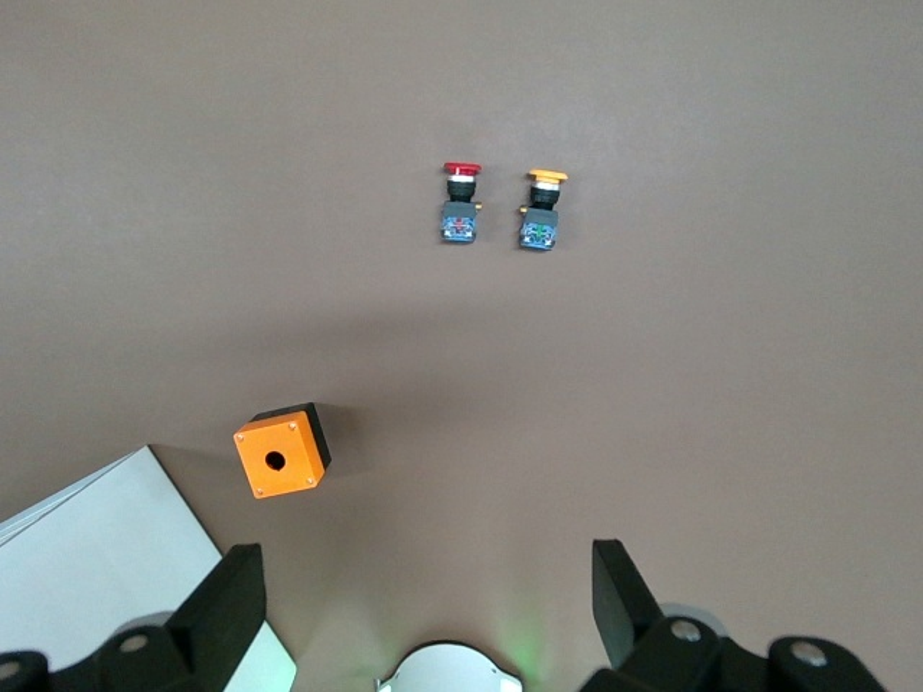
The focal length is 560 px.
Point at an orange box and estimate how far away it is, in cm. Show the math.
Location: (283, 450)
Edge pixels: (244, 463), (324, 439)
Size in pixels = √((324 − 244)² + (463 − 439)²) = 84 px
Physical size ≈ 8.7 cm
Distance from the camera = focal length × physical size ÷ size in pixels = 560 × 8.7 ÷ 84 = 58.0 cm
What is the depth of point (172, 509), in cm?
64.1
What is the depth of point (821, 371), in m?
0.61
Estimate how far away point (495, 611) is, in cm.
69.8
